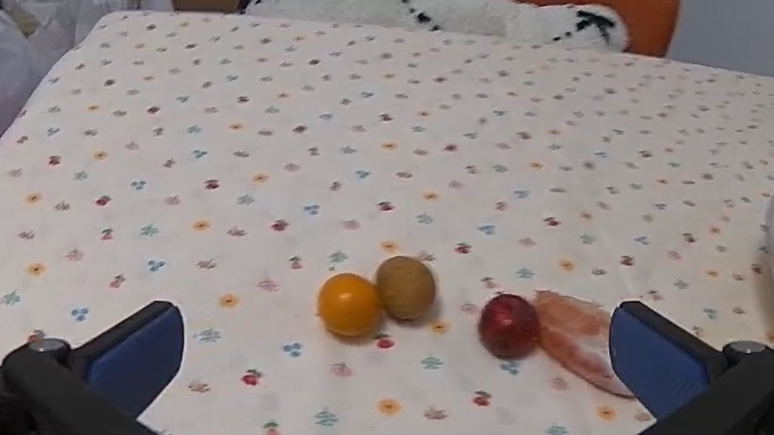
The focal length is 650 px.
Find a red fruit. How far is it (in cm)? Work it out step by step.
Pixel: (508, 325)
Edges: (478, 327), (540, 327)
Size in pixels = 540 − 478 = 62 px
True size ≈ 2.5 cm
Distance from the camera = focal length × true size ÷ size in pixels = 650 × 2.5 ÷ 62 = 26.2 cm
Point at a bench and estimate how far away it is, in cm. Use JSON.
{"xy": [319, 130], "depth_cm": 37.6}
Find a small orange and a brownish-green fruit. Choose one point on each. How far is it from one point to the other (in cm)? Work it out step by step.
Small orange: at (350, 304), depth ≈ 24.5 cm
Brownish-green fruit: at (407, 286), depth ≈ 25.8 cm
Offset across the image ≈ 2.2 cm
Depth offset = 25.8 − 24.5 = 1.3 cm
Distance = √(offset across the image² + depth offset²) = √(2.2² + 1.3²) = 2.6 cm
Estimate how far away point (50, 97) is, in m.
0.36
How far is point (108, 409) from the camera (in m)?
0.07
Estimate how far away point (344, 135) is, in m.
0.38
